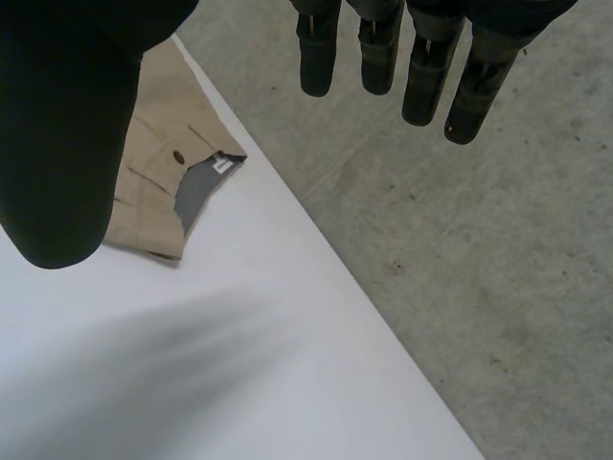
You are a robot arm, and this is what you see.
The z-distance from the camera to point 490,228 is 570 millimeters.
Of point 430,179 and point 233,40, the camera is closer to point 430,179.
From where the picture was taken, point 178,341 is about 308 millimeters away.
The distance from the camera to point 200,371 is 304 millimeters.
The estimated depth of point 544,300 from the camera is 538 millimeters.
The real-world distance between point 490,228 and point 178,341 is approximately 476 millimeters.
